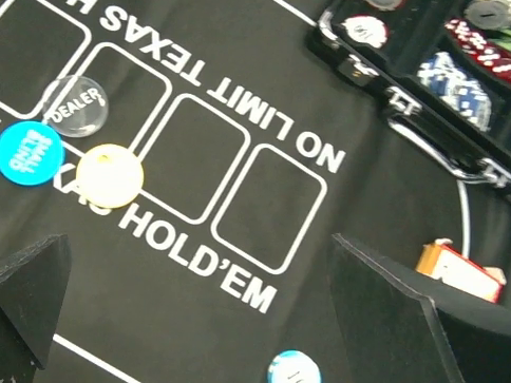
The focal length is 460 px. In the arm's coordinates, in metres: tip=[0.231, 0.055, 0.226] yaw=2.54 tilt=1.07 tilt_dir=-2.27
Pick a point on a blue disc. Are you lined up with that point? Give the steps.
Blue disc: pixel (30, 153)
Going straight down, the gripper lands at: (148, 259)
Gap right in the image ≈ -0.093 m
Gap up in the image ≈ 0.081 m
Image right, in the arm's axes = (cos(yaw), sin(yaw)) = (cos(2.54), sin(2.54)) = (-0.824, 0.566)
Image up, in the arm's axes = (-sin(yaw), cos(yaw)) = (-0.566, -0.824)
Move = gap right × image right + gap up × image up = -0.093 × (-0.824, 0.566) + 0.081 × (-0.566, -0.824) = (0.031, -0.119) m
New position = tip + move = (0.231, 0.055) + (0.031, -0.119) = (0.262, -0.064) m
Length of the move = √(0.031² + (-0.119)²) = 0.123 m
Lined up (within 0.02 m)? 0.123 ≥ 0.02, so no
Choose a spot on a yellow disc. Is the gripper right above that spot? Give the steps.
Yellow disc: pixel (108, 170)
Going straight down, the gripper lands at: (148, 259)
Gap right in the image ≈ -0.034 m
Gap up in the image ≈ 0.070 m
Image right, in the arm's axes = (cos(yaw), sin(yaw)) = (cos(2.54), sin(2.54)) = (-0.824, 0.566)
Image up, in the arm's axes = (-sin(yaw), cos(yaw)) = (-0.566, -0.824)
Move = gap right × image right + gap up × image up = -0.034 × (-0.824, 0.566) + 0.070 × (-0.566, -0.824) = (-0.012, -0.077) m
New position = tip + move = (0.231, 0.055) + (-0.012, -0.077) = (0.219, -0.022) m
Length of the move = √((-0.012)² + (-0.077)²) = 0.078 m
Lined up (within 0.02 m)? 0.078 ≥ 0.02, so no
